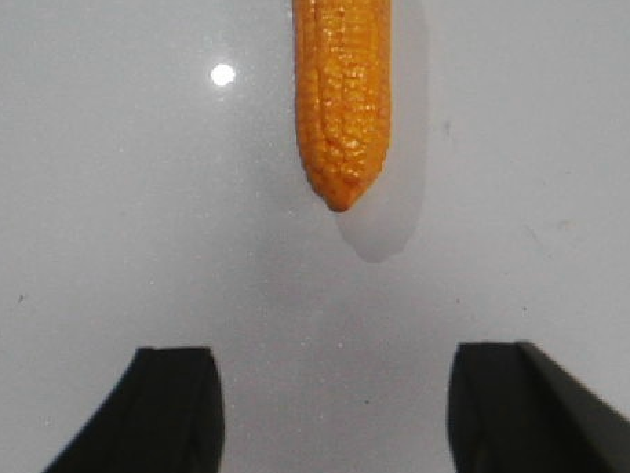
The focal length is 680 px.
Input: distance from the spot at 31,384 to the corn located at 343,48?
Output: 18.6 centimetres or so.
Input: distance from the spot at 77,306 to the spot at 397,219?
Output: 14.0 centimetres or so.
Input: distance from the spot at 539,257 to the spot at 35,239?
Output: 21.5 centimetres or so.
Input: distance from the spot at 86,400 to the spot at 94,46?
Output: 16.5 centimetres or so.
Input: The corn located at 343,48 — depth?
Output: It's about 25.5 centimetres away.
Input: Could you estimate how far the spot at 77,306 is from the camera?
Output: Its depth is about 29.1 centimetres.
